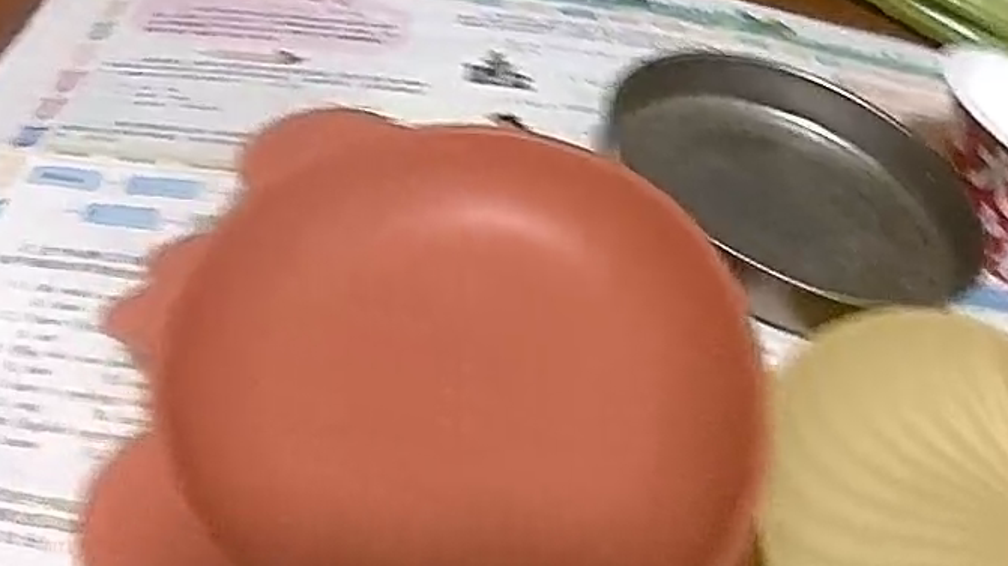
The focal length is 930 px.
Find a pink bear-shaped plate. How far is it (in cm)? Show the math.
Pixel: (442, 406)
Edge pixels: (133, 360), (764, 447)
Apparent size = sqrt((764 - 133)^2 + (447 - 360)^2) = 637 px
True size ≈ 13.6 cm
Distance = focal length * true size / apparent size = 930 * 13.6 / 637 = 19.9 cm
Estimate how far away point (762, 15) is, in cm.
40.4
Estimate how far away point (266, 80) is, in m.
0.317
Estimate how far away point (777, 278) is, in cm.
23.1
